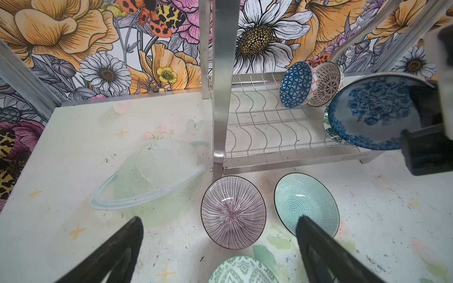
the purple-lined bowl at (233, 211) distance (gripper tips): 9.6 inches
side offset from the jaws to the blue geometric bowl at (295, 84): 8.3 inches right
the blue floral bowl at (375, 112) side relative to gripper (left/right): Right
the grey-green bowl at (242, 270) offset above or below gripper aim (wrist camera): 8.4 inches down
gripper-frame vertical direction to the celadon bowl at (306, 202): Down
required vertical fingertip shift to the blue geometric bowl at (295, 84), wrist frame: 0.4 inches up
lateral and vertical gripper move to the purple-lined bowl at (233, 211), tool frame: 1.1 inches right; 7.1 inches down
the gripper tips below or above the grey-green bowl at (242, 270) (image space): Above
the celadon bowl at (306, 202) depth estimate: 12.9 inches
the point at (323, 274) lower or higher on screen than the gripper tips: Lower
